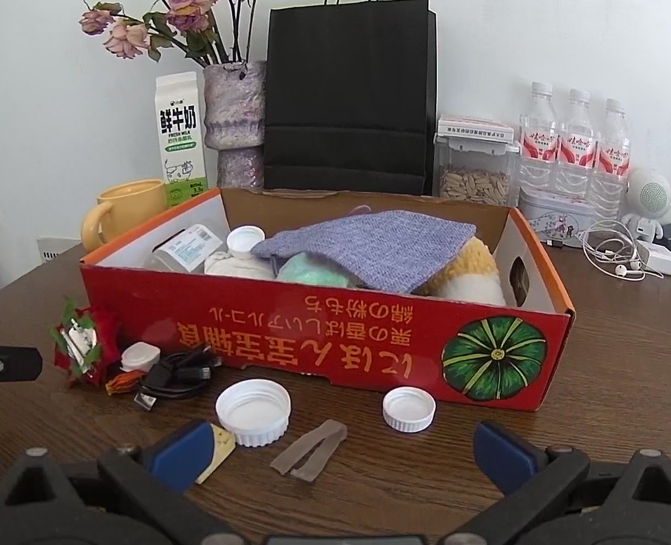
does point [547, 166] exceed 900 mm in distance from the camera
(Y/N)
N

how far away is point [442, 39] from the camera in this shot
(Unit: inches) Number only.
22.7

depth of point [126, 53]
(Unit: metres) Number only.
0.521

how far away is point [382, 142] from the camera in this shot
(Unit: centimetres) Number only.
56.8

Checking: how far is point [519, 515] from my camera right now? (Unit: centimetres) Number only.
5.7

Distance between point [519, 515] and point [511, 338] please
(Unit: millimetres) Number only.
159

